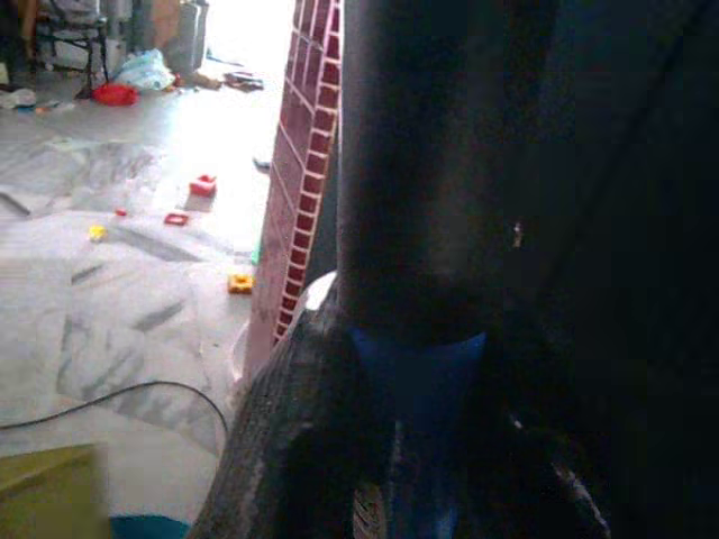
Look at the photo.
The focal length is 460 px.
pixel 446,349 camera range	64 millimetres
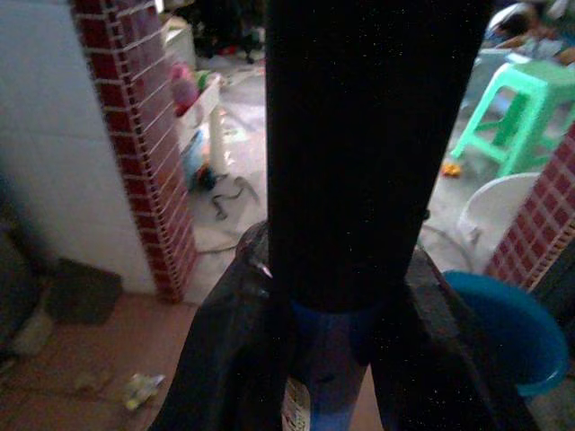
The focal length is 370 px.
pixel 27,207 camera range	867 millimetres
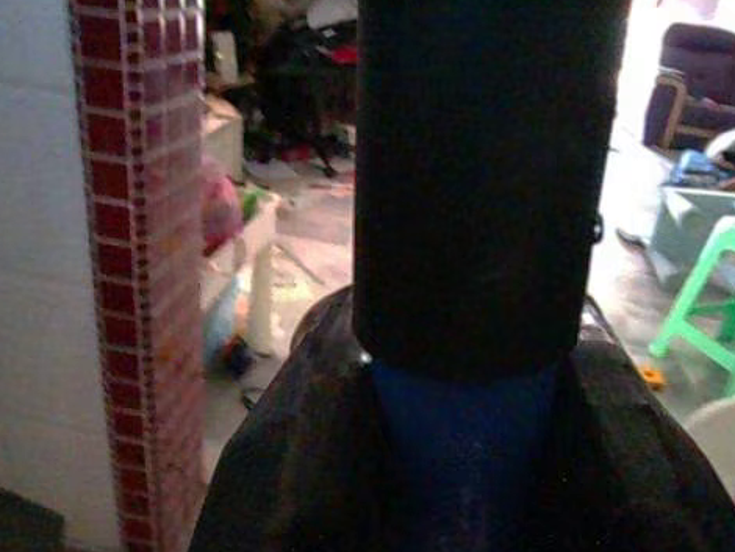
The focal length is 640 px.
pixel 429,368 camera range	64 millimetres
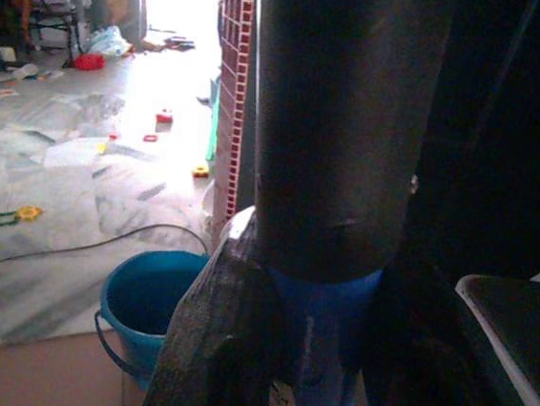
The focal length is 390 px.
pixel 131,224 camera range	1403 millimetres
